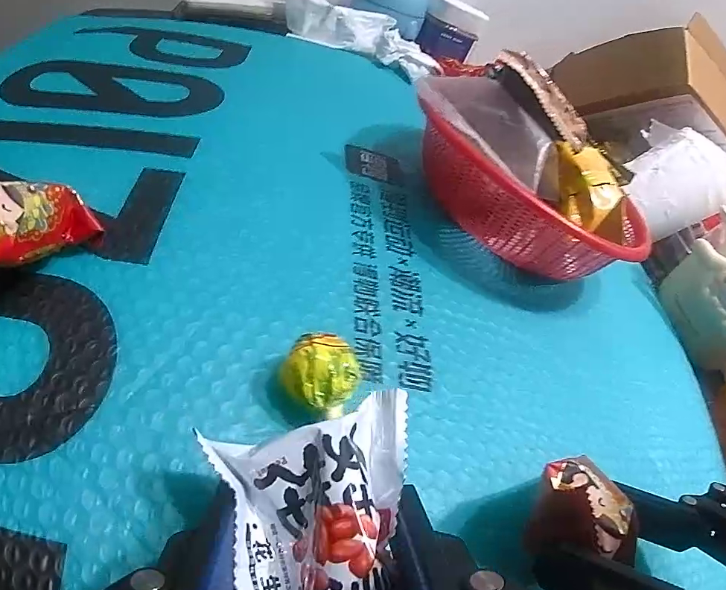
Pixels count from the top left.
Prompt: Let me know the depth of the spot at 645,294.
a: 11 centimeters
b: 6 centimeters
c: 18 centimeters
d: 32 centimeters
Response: d

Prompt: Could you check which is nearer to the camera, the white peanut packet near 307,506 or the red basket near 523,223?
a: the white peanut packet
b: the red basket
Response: a

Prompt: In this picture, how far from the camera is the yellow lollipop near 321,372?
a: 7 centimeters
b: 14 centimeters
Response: b

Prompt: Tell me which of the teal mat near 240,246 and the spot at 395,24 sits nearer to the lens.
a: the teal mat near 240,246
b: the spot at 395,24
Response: a

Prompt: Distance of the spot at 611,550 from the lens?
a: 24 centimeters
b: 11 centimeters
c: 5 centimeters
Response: b

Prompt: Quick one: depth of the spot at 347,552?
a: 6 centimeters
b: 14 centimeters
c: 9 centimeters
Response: c

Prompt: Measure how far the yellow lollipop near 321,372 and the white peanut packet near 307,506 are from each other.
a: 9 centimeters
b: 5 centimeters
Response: b

